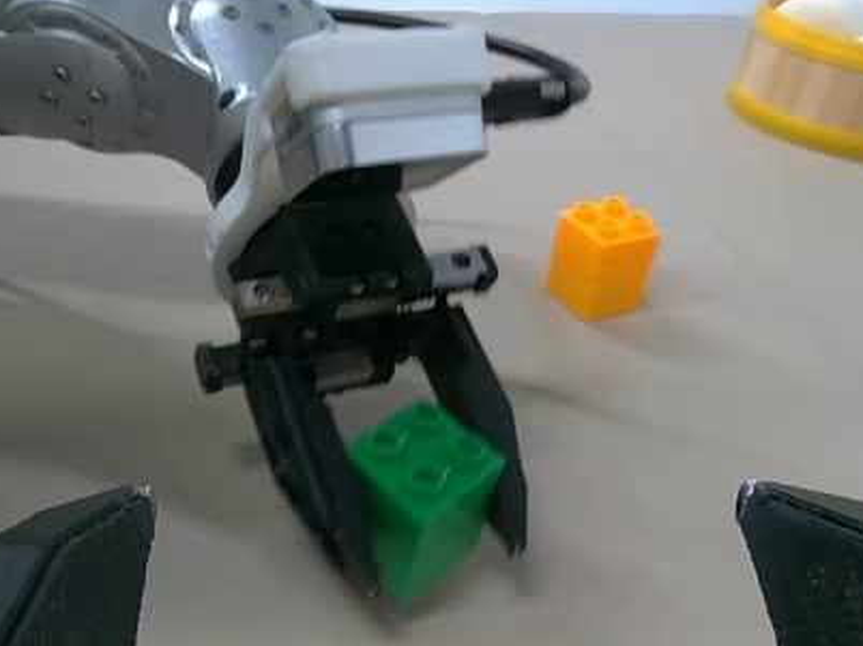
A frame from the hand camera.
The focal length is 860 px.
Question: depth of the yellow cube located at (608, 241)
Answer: 13.8 inches

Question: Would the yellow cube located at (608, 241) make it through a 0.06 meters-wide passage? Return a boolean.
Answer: true

